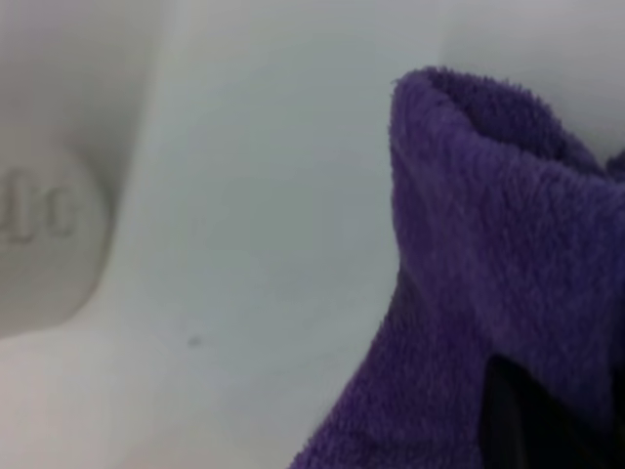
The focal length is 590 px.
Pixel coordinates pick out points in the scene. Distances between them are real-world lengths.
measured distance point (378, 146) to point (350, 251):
0.026 m.
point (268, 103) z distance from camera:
0.153 m.
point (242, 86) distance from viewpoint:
0.160 m.
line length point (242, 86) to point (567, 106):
0.081 m.
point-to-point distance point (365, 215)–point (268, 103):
0.040 m.
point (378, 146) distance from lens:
0.141 m.
